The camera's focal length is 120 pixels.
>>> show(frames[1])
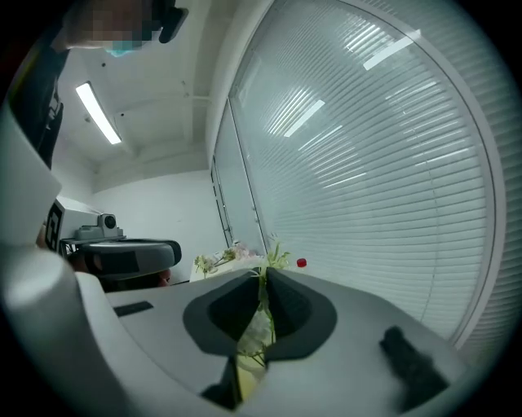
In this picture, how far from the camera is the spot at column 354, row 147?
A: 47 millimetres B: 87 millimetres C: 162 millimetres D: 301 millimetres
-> D
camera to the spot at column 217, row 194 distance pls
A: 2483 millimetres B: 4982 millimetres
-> A
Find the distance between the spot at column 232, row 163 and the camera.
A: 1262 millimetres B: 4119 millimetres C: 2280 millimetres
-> A
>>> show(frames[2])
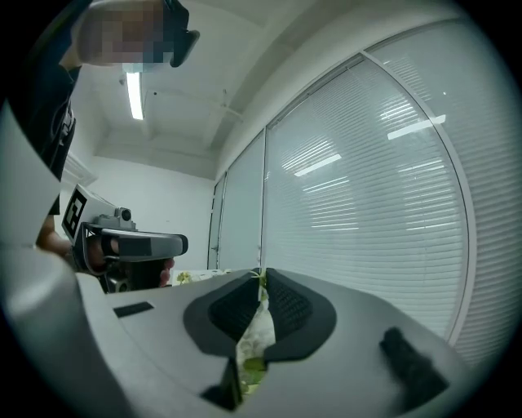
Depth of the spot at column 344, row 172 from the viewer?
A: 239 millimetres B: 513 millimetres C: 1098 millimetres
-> B
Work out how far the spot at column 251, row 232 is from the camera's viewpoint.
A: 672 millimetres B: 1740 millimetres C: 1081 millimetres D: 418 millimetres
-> C
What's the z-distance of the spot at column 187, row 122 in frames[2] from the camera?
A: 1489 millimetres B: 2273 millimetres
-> B
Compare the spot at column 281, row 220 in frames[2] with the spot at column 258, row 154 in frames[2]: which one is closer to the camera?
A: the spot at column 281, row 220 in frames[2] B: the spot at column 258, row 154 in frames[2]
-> A
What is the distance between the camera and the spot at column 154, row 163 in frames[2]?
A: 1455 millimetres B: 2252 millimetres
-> B
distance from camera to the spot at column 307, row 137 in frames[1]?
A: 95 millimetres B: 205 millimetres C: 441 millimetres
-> C
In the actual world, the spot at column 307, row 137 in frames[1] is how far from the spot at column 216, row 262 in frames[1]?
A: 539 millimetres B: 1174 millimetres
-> B
